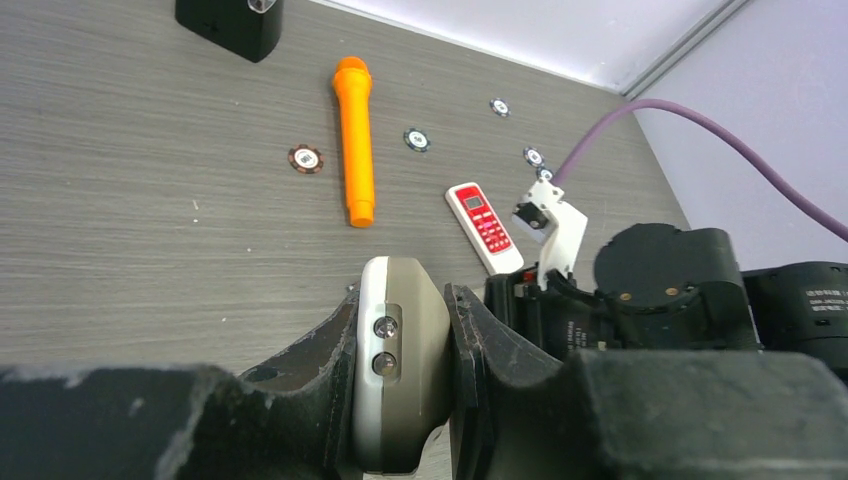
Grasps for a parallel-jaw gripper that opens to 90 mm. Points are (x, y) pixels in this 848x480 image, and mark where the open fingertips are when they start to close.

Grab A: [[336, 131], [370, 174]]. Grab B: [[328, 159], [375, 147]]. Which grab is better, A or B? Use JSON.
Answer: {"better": "B", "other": "finger_hits_object"}

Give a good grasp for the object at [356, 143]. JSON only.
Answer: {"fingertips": [[326, 147], [375, 129]]}

